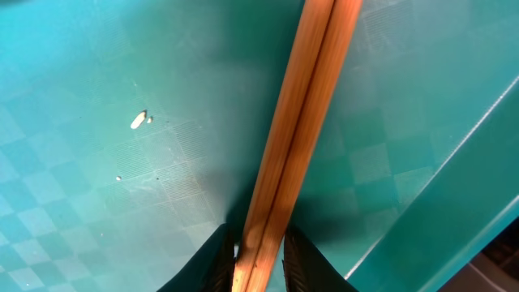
Operator: To aim at the loose rice grain seen at [139, 122], where should the TCP go, across and up or down?
Robot: Left by 37 mm, up by 43 mm.
Operator: How far in front of the end effector tip, along its axis, is the loose rice grain seen at [139, 122]?
Robot: About 7 mm.
